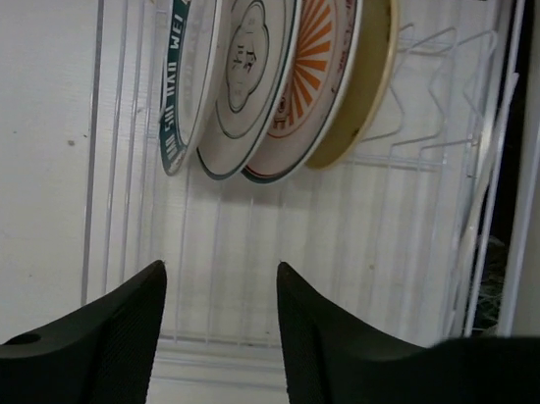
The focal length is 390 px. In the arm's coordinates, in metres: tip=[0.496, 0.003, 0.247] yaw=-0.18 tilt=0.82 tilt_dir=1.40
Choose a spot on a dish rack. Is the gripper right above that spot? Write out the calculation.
Dish rack: pixel (378, 228)
Spot straight below the gripper: (233, 228)
Error right in the picture ~ 0.143 m
Error up in the picture ~ 0.001 m
Picture right, in the arm's axes = (cos(yaw), sin(yaw)) = (cos(-0.18), sin(-0.18)) = (0.984, -0.179)
Picture up, in the arm's axes = (-sin(yaw), cos(yaw)) = (0.179, 0.984)
Move = error right * picture right + error up * picture up = 0.143 * (0.984, -0.179) + 0.001 * (0.179, 0.984) = (0.141, -0.025) m
New position = tip + move = (0.496, 0.003) + (0.141, -0.025) = (0.637, -0.022) m
Length of the move = sqrt(0.141**2 + (-0.025)**2) = 0.143 m
Lined up (within 0.02 m)? 0.143 >= 0.02, so no
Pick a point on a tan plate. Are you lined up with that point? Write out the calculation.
Tan plate: pixel (376, 52)
Spot straight below the gripper: (233, 228)
Error right in the picture ~ 0.091 m
Error up in the picture ~ 0.120 m
Picture right, in the arm's axes = (cos(yaw), sin(yaw)) = (cos(-0.18), sin(-0.18)) = (0.984, -0.179)
Picture up, in the arm's axes = (-sin(yaw), cos(yaw)) = (0.179, 0.984)
Move = error right * picture right + error up * picture up = 0.091 * (0.984, -0.179) + 0.120 * (0.179, 0.984) = (0.111, 0.102) m
New position = tip + move = (0.496, 0.003) + (0.111, 0.102) = (0.607, 0.105) m
Length of the move = sqrt(0.111**2 + 0.102**2) = 0.151 m
Lined up (within 0.02 m)? 0.151 >= 0.02, so no
